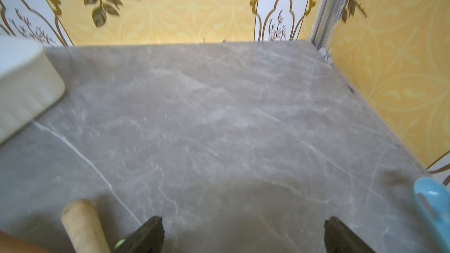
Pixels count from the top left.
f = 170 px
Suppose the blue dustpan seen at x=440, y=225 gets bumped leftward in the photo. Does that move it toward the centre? yes
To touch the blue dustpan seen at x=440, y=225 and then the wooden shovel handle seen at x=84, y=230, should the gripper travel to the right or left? left
